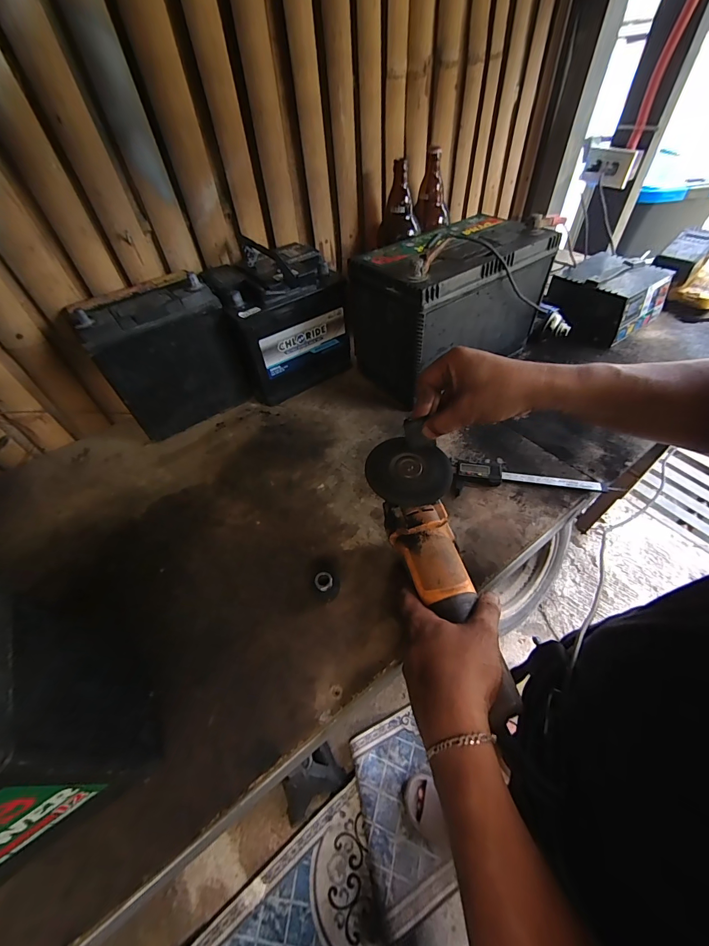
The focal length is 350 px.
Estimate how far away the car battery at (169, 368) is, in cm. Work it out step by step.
Edges: (132, 289), (196, 425)
Actual size ≈ 25.0 cm
Size in pixels = √((196 − 132)² + (425 − 289)²) = 150 px
Distance from the camera = focal length × actual size / size in pixels = 350 × 25.0 / 150 = 58.3 cm
